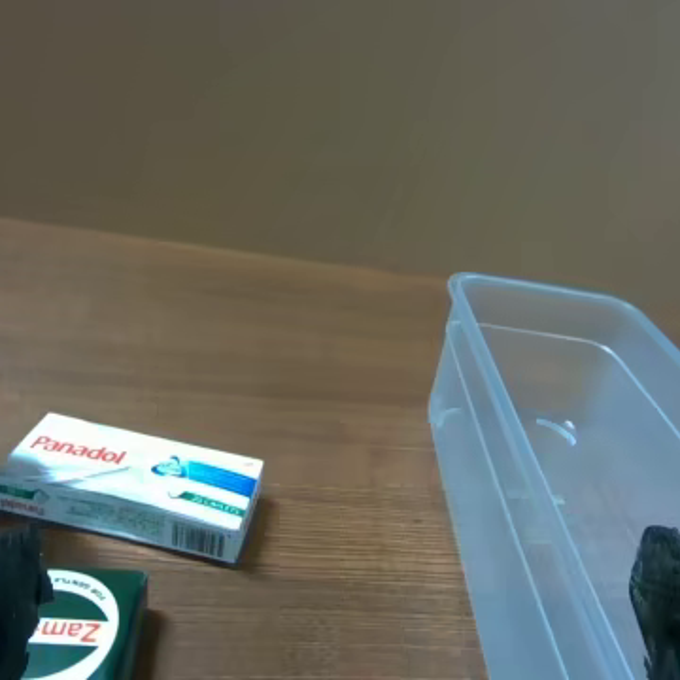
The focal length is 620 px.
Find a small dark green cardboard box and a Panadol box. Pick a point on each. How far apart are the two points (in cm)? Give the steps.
Small dark green cardboard box: pixel (85, 635), depth ≈ 22.3 cm
Panadol box: pixel (106, 480), depth ≈ 28.8 cm
Gap across the image ≈ 4.6 cm
Depth gap = 28.8 - 22.3 = 6.5 cm
Straight-line distance = sqrt(gap across the image^2 + depth gap^2) = sqrt(4.6^2 + 6.5^2) = 8.0 cm
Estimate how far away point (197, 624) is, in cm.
26.4
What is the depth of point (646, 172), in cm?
59.9
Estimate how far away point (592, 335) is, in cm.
41.2
